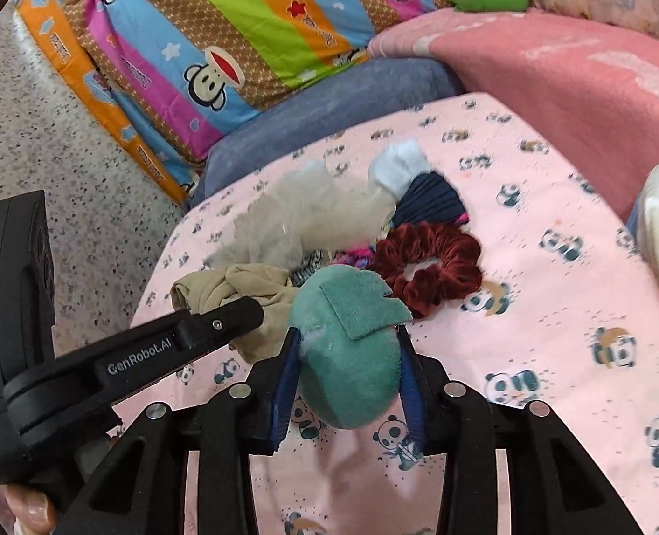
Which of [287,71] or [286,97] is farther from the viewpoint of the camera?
[286,97]

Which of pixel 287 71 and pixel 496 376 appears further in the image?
pixel 287 71

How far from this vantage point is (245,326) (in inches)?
5.72

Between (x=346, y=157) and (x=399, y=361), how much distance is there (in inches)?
13.44

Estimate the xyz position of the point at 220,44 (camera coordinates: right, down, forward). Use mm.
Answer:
(-360, -703, 664)

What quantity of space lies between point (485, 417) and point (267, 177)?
485 mm

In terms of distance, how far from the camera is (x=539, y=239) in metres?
0.18

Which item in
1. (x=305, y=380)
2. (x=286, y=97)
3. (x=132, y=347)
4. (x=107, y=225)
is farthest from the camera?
(x=286, y=97)

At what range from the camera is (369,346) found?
100mm

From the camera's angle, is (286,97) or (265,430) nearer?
(265,430)

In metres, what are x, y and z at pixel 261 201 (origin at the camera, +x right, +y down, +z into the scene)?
(-0.059, -0.057, 0.239)

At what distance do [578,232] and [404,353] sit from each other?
18.9 cm

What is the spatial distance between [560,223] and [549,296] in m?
0.07

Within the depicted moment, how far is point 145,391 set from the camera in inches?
11.47

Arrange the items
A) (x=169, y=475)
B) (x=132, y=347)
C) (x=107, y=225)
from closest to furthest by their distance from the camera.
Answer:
(x=169, y=475), (x=132, y=347), (x=107, y=225)

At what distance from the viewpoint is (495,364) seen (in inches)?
5.89

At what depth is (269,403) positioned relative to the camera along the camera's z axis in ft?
0.25

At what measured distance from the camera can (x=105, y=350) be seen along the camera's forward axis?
6.6cm

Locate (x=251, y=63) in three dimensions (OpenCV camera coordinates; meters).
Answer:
(-0.267, -0.662, 0.746)

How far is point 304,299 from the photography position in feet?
0.40

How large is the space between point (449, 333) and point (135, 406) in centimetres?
37.4

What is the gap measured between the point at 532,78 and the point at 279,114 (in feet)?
2.23

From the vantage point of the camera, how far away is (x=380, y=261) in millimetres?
211
